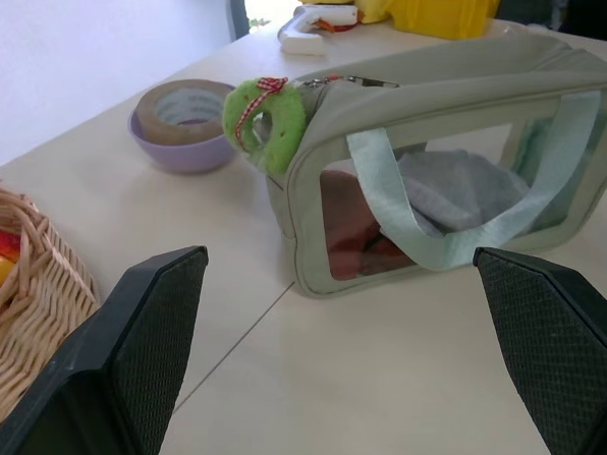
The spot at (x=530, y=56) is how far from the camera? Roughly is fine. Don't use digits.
Twenty-eight centimetres.

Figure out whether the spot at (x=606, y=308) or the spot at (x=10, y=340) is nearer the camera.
The spot at (x=606, y=308).

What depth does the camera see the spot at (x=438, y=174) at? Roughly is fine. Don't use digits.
Thirty-two centimetres.

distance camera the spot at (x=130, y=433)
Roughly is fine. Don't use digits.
Six centimetres.

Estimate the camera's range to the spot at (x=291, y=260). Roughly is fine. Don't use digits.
Twenty-nine centimetres.

